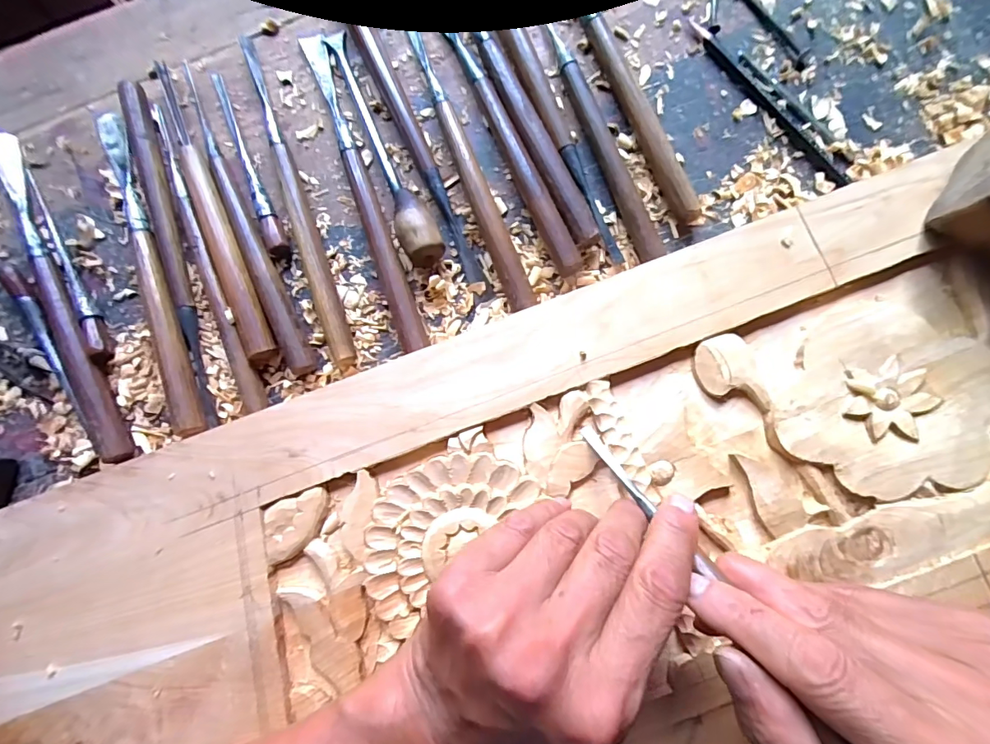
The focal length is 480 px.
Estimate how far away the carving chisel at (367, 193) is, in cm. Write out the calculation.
Opposite edges: (311, 37), (417, 349)
Real size ≈ 22.8 cm
Size in pixels = √((417 − 311)² + (349 − 37)²) = 330 px
Depth = focal length × real size ÷ size in pixels = 480 × 22.8 ÷ 330 = 33.2 cm
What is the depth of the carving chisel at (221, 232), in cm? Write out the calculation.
Opposite edges: (156, 65), (266, 363)
Real size ≈ 22.2 cm
Size in pixels = √((266 − 156)² + (363 − 65)²) = 318 px
Depth = focal length × real size ÷ size in pixels = 480 × 22.2 ÷ 318 = 33.5 cm
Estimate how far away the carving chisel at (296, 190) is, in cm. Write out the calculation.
Opposite edges: (242, 37), (349, 370)
Real size ≈ 24.4 cm
Size in pixels = √((349 − 242)² + (370 − 37)²) = 350 px
Depth = focal length × real size ÷ size in pixels = 480 × 24.4 ÷ 350 = 33.5 cm
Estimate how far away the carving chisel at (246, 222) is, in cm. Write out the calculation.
Opposite edges: (184, 72), (315, 371)
Real size ≈ 22.8 cm
Size in pixels = √((315 − 184)² + (371 − 72)²) = 326 px
Depth = focal length × real size ÷ size in pixels = 480 × 22.8 ÷ 326 = 33.6 cm
